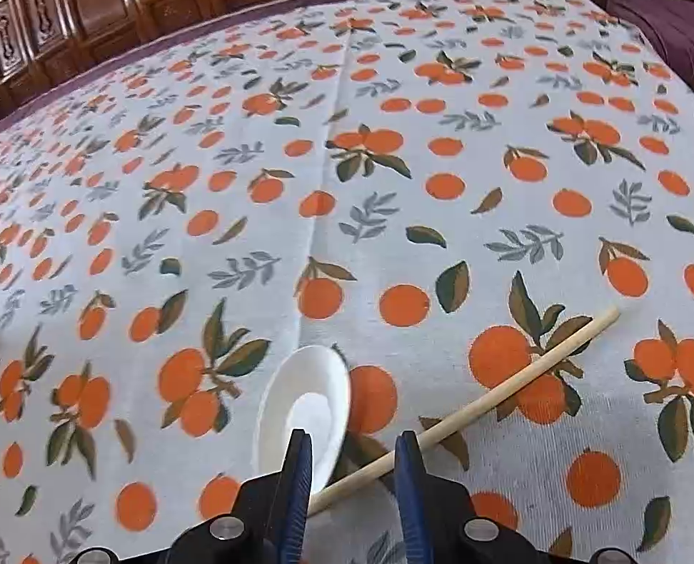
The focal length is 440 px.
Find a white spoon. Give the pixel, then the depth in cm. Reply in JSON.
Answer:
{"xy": [305, 406], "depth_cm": 15.0}

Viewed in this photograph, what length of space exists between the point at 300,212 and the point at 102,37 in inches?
53.33

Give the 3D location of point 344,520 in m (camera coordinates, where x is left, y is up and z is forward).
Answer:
(0.001, -0.081, 0.136)

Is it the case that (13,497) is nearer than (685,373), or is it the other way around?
(685,373)

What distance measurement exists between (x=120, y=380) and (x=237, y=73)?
0.32m

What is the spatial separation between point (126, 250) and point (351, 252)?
5.89 inches

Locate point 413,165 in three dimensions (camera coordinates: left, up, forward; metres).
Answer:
(-0.037, 0.067, 0.243)

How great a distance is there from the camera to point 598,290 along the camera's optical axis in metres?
0.17

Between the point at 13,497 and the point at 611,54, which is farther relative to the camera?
the point at 611,54

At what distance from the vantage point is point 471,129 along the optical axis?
0.839ft

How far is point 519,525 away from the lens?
122 mm

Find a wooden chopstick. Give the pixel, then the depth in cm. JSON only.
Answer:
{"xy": [513, 388], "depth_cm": 15.1}

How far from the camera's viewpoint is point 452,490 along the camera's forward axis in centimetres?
9.1

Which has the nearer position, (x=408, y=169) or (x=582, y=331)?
(x=582, y=331)

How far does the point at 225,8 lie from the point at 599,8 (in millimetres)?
994

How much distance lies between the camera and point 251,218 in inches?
9.56

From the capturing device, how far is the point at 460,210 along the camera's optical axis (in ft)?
0.70

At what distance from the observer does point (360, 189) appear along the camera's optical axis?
0.24m

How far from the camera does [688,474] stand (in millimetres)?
114
